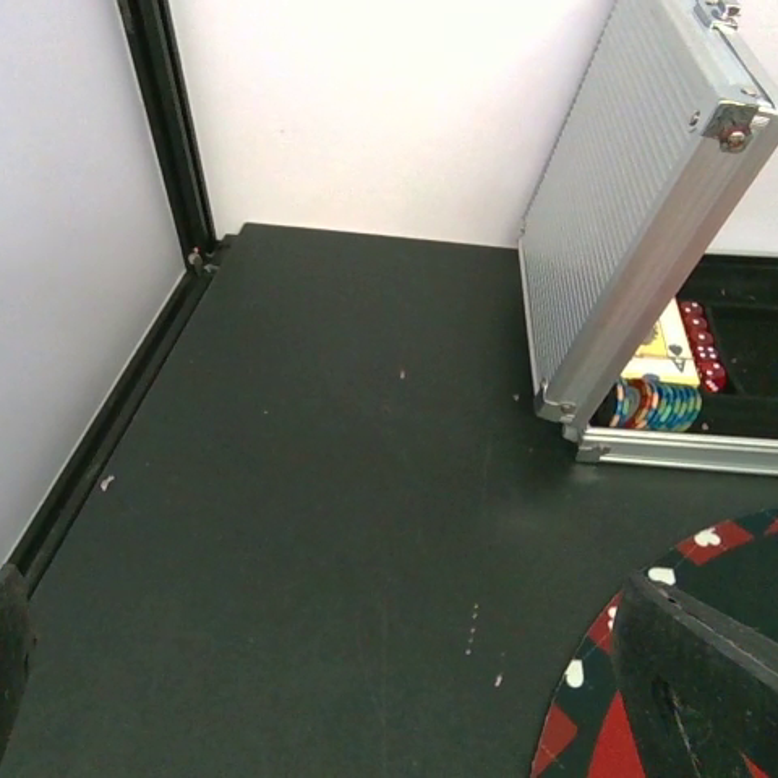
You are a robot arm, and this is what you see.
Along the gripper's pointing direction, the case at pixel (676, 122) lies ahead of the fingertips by 23.9 cm.
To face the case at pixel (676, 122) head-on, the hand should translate 15.7 cm to the right and 5.9 cm up.
